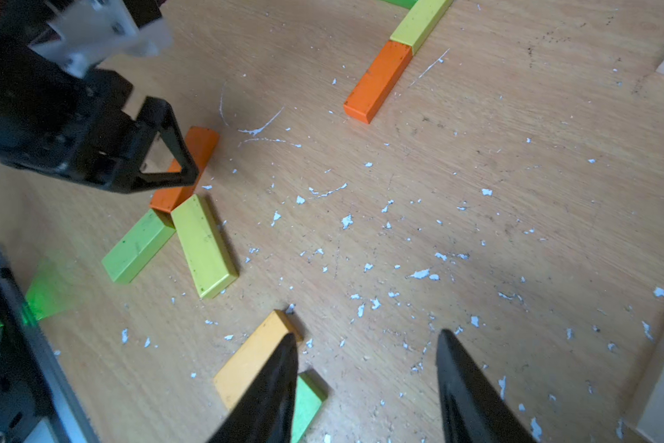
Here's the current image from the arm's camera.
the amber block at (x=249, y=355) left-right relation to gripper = Left
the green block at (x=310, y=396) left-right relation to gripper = Left
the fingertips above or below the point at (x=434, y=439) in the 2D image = Above
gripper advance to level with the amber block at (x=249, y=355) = 0.07 m
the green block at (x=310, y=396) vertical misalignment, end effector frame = 0.12 m down
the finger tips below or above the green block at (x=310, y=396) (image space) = Above
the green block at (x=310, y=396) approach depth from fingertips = 0.05 m
